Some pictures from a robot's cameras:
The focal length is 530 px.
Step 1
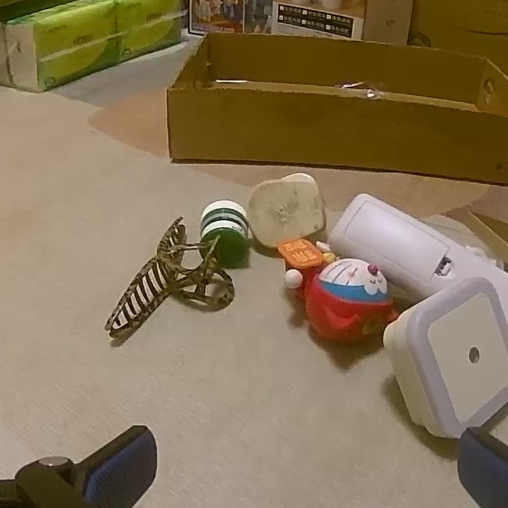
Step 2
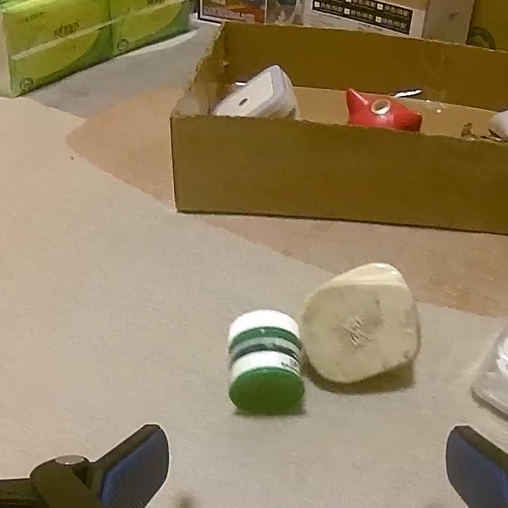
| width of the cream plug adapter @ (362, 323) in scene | 2 inches |
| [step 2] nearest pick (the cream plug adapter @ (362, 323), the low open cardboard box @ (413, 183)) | the cream plug adapter |
